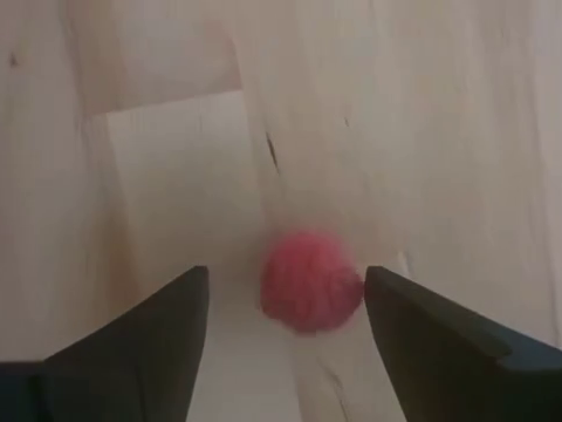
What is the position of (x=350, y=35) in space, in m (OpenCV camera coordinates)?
(0.021, -0.052, 0.114)

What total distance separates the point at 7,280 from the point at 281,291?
81 millimetres

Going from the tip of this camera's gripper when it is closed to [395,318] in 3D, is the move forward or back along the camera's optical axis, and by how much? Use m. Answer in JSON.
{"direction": "back", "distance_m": 0.020}

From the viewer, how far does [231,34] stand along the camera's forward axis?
0.356 feet

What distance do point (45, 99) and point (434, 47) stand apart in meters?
0.116

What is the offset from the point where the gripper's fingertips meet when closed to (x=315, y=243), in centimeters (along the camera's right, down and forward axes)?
(0.6, -1.0, 0.3)

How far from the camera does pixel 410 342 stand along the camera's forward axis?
8.3cm

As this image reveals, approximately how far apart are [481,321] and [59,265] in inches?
4.30

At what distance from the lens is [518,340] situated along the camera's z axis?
0.067m

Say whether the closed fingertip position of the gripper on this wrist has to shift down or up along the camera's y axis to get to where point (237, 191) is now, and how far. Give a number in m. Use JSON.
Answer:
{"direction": "up", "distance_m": 0.025}

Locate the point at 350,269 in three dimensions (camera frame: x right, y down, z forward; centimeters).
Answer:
(2.1, 1.7, 11.5)

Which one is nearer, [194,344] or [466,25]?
[194,344]

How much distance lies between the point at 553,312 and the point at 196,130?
13.4 cm

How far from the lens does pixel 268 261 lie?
0.371 ft

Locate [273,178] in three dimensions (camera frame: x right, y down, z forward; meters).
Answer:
(-0.003, -0.010, 0.115)

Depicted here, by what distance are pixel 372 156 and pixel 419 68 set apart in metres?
0.030

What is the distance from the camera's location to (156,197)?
110 mm

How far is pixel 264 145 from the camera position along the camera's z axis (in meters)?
0.113

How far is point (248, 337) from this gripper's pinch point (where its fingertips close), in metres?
0.026

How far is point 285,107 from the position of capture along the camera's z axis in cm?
11.3

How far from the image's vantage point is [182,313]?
0.076m

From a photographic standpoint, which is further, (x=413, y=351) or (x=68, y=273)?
(x=68, y=273)

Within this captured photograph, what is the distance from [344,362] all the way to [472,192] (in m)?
0.069

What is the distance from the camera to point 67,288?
0.109m
